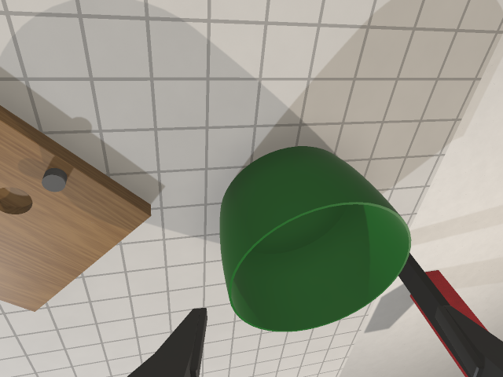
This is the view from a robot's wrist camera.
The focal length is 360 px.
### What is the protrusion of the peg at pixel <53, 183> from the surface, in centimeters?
around 0.9 cm

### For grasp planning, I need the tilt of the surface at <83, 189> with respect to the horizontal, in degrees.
around 0 deg

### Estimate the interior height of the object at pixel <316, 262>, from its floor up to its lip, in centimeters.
around 9.5 cm

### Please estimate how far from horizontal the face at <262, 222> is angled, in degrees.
around 89 deg

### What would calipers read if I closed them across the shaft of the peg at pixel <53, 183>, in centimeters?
around 1.6 cm

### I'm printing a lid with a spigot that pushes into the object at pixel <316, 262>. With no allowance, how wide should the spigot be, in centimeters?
around 16.3 cm

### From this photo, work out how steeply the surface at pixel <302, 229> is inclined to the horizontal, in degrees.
around 0 deg

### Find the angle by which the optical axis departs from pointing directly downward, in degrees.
around 40 deg

